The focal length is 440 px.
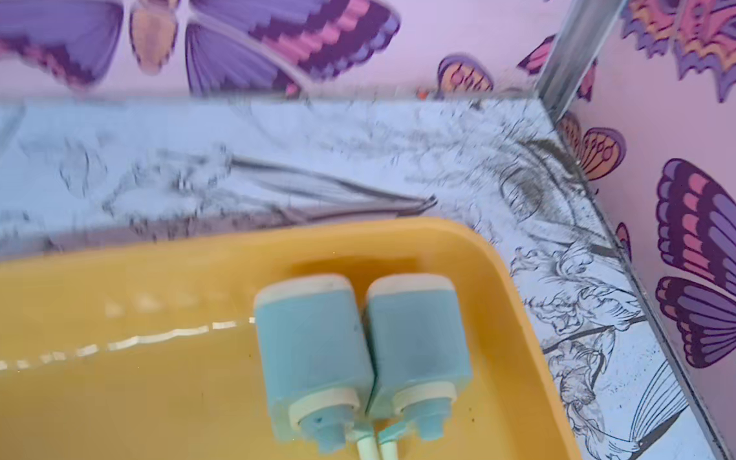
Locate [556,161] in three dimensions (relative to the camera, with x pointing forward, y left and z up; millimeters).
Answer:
(439, -199, 67)

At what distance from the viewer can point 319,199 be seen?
0.387 m

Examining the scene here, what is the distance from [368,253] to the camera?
0.298 m

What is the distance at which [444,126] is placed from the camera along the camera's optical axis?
1.478ft

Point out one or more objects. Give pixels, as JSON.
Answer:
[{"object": "yellow storage box", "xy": [575, 436]}]

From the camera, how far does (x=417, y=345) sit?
23.2 cm

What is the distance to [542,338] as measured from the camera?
32.9 centimetres

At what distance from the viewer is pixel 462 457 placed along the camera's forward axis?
27.3 centimetres

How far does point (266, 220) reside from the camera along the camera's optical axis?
37.0 cm

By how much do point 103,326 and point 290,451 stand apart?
13.7 cm

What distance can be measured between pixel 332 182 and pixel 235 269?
136 millimetres

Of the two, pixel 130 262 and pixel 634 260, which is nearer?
pixel 130 262

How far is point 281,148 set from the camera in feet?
1.359

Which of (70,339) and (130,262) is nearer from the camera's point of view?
(130,262)

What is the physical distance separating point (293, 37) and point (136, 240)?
0.711 feet

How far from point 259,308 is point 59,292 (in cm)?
11.5

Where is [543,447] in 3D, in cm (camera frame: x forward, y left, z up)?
(23.3, -10.4, -12.0)

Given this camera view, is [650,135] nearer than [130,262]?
No
